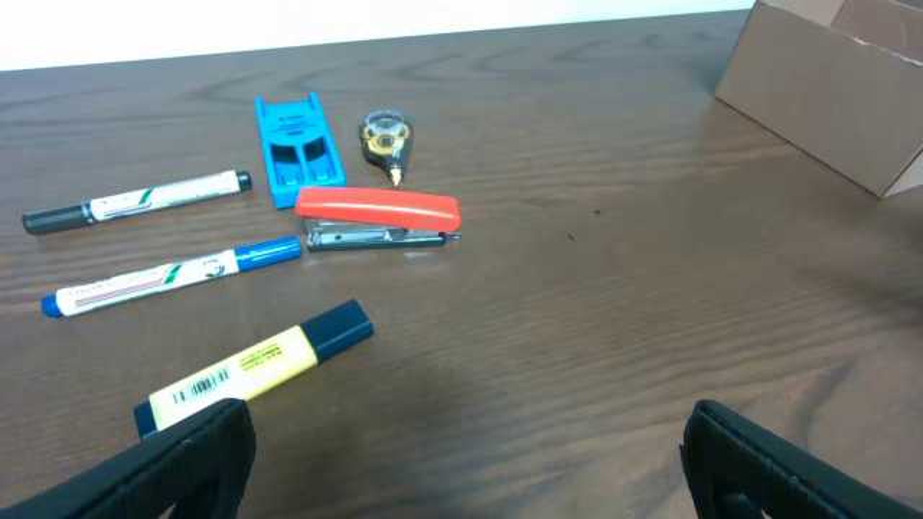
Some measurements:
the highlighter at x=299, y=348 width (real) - 0.023 m.
